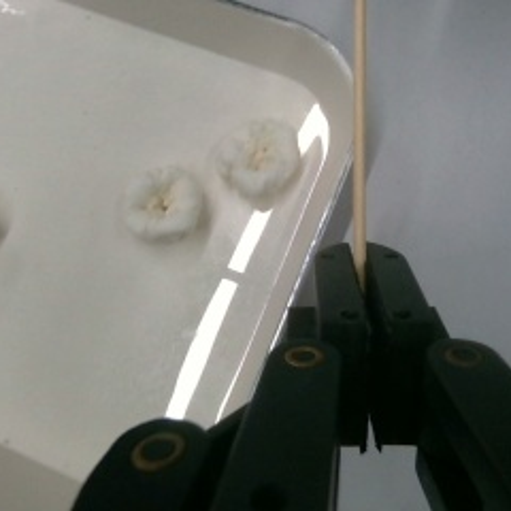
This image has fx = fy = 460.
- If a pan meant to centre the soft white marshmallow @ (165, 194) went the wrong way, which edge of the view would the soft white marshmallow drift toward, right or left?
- Left.
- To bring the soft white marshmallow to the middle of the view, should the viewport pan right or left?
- Left.
